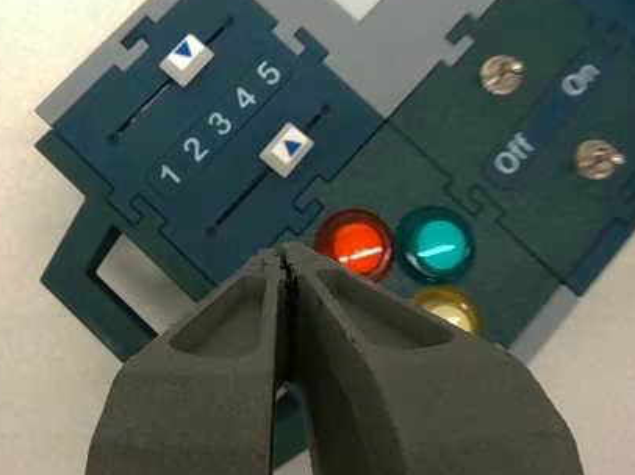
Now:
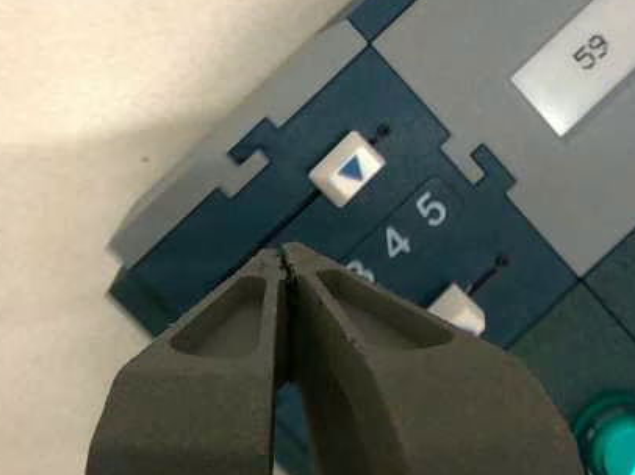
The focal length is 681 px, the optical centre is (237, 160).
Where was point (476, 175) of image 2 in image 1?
[299, 49]
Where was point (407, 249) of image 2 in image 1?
[253, 101]
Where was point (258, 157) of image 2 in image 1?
[141, 43]
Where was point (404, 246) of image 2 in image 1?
[251, 99]
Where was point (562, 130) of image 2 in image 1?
[358, 17]
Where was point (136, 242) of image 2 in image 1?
[56, 106]
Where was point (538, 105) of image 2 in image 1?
[340, 1]
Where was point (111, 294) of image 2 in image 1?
[38, 145]
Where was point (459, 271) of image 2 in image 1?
[294, 116]
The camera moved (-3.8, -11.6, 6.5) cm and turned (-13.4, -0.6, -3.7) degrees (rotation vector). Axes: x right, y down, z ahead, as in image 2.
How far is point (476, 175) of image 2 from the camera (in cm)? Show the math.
Same point in image 1: (299, 49)
Lens distortion: small
With the camera's turn undone = (299, 49) rotated by (13.4, 0.6, 3.7) degrees = (324, -119)
Parallax in y = -119 - 175 = -294 px
Pixels from centre = -119 - 160 = -279 px
Depth = (focal length · move down - pixels from centre · move ahead) / parallax = (681 · (-11.6) - (-279) · 6.5) / (-294) = (-7899.6 - (-1813.5)) / (-294) = -6086.1 / (-294) = 20.7 cm
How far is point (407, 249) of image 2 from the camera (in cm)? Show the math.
Same point in image 1: (253, 101)
Lens distortion: small
With the camera's turn undone = (253, 101) rotated by (13.4, 0.6, 3.7) degrees = (270, -64)
Parallax in y = -64 - 249 = -313 px
Pixels from centre = -64 - 160 = -224 px
Depth = (focal length · move down - pixels from centre · move ahead) / parallax = (681 · (-11.6) - (-224) · 6.5) / (-313) = (-7899.6 - (-1456)) / (-313) = -6443.6 / (-313) = 20.6 cm
